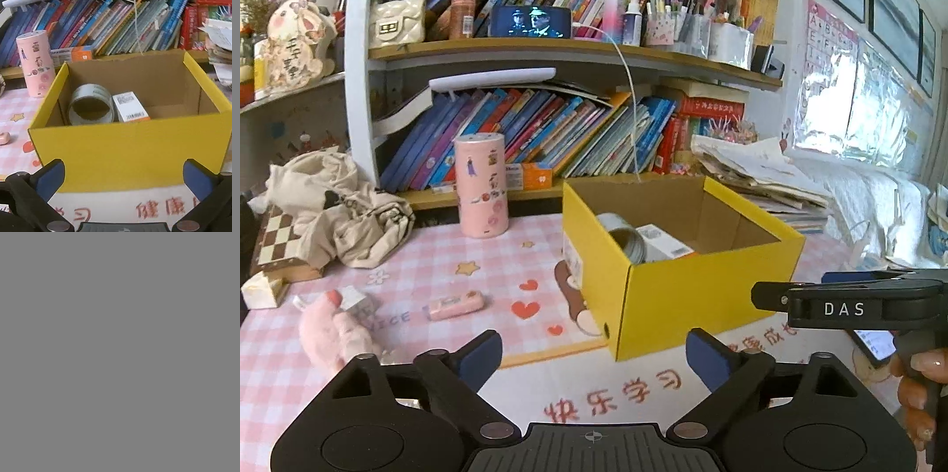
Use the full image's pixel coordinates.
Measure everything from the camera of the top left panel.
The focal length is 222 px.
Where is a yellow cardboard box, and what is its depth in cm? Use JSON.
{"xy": [130, 146], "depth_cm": 24.7}
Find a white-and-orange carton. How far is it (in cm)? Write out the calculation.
Pixel: (130, 106)
Opposite edges: (117, 111), (141, 104)
Apparent size = sqrt((141 - 117)**2 + (111 - 104)**2) = 25 px
True size ~ 4.4 cm
Depth = focal length * true size / apparent size = 222 * 4.4 / 25 = 39.1 cm
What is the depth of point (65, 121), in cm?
36.9
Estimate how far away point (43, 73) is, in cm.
52.2
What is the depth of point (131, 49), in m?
0.655
